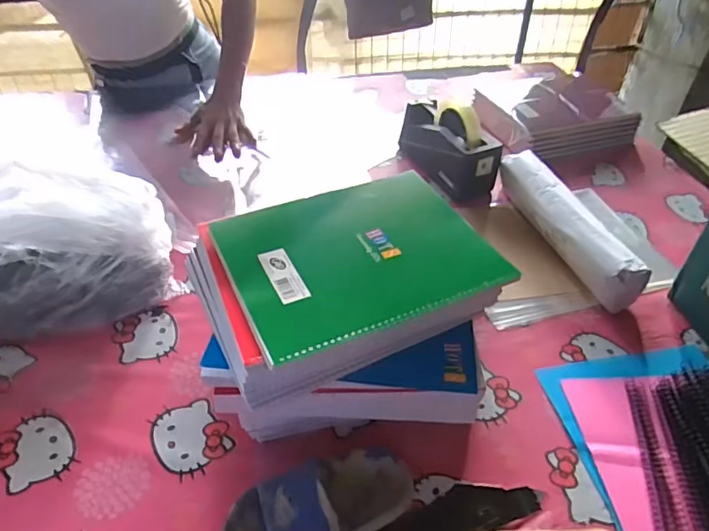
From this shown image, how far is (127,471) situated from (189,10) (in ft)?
3.241

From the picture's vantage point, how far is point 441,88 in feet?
3.871

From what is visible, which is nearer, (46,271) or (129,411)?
(129,411)

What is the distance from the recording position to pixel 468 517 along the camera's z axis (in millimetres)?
494

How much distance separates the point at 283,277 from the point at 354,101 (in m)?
0.788

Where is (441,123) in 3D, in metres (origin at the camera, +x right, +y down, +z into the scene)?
(0.148, -0.242, 0.887)

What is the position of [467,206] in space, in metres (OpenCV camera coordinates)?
(0.188, -0.098, 0.863)

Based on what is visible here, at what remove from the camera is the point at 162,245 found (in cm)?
69.7

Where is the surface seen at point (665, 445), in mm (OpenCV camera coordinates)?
(322, 186, 538)

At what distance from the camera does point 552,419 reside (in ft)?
1.867

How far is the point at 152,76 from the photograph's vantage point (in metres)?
1.169

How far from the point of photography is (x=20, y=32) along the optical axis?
84.91 inches

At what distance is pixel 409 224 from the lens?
0.563 metres

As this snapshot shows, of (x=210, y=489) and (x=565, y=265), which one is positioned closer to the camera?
(x=210, y=489)

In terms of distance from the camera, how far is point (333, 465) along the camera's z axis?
51.0cm

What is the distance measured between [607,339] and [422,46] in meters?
1.496

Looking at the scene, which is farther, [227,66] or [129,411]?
[227,66]

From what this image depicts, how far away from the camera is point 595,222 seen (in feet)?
2.347

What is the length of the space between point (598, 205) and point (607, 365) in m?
0.323

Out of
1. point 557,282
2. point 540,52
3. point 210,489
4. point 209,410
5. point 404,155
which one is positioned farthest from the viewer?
point 540,52

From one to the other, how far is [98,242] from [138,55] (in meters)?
0.649

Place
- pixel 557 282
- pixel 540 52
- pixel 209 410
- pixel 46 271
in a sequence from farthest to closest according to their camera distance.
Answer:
pixel 540 52, pixel 557 282, pixel 46 271, pixel 209 410

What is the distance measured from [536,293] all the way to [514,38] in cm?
151.6
